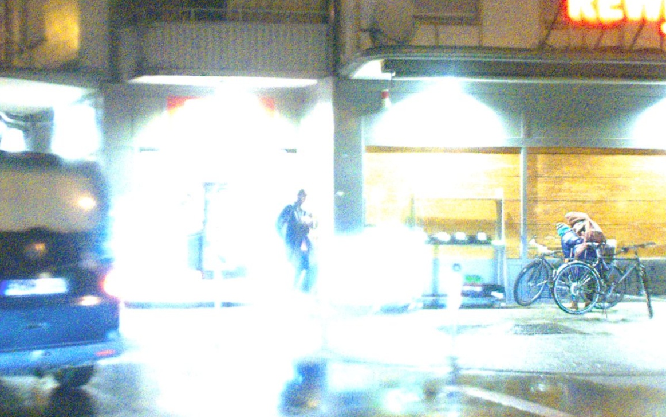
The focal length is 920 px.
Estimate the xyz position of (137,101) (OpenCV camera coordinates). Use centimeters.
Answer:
(-327, -169, 1525)

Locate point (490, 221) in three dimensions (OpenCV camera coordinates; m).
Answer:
(2.55, 0.20, 15.17)

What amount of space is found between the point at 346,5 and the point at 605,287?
5.73 metres

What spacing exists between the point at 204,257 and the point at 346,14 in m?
5.66

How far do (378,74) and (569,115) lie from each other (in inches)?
130

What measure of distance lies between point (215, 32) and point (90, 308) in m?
8.41

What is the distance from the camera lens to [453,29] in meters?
15.2

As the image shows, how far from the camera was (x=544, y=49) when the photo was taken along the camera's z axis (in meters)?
13.3

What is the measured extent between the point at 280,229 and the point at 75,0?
5264 millimetres

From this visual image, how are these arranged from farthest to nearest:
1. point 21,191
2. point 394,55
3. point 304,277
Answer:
point 304,277 → point 394,55 → point 21,191

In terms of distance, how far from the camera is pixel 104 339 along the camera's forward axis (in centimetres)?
711

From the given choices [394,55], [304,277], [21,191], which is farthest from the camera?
[304,277]

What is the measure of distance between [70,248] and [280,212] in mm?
7079

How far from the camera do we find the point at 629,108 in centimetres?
1557

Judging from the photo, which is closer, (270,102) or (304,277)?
(304,277)

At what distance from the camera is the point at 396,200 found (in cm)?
1489

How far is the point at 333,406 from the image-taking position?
573 inches

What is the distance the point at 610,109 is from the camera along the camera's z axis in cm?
1552

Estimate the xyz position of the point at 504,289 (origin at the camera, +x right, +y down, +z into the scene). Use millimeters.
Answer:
(2687, 1221, 14727)

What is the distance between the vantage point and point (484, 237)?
14951 millimetres

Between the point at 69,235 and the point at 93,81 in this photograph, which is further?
the point at 93,81

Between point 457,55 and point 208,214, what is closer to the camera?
point 457,55

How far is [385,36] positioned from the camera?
48.8 ft
